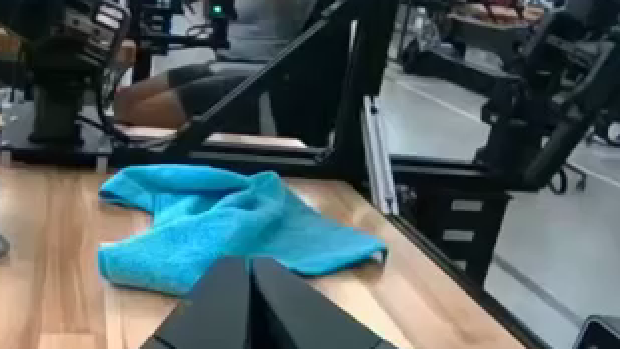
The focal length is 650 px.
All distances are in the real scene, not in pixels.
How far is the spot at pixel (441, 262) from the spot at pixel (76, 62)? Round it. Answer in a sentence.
The real-world distance between the spot at pixel (441, 262) and the spot at pixel (76, 62) is approximately 18 inches.
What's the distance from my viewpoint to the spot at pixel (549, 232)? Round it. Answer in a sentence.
The spot at pixel (549, 232) lies at roughly 145 inches from the camera.
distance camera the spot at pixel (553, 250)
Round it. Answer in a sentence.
Seen from the camera, the spot at pixel (553, 250) lies at a depth of 135 inches.
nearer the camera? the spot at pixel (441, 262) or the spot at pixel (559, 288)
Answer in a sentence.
Between the spot at pixel (441, 262) and the spot at pixel (559, 288), the lens is nearest to the spot at pixel (441, 262).
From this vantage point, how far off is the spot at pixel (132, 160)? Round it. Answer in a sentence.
Looking through the camera, the spot at pixel (132, 160) is about 29 inches away.
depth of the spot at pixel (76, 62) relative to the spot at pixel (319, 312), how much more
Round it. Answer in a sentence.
With the spot at pixel (319, 312) set to zero depth, the spot at pixel (76, 62) sits at 24 inches.
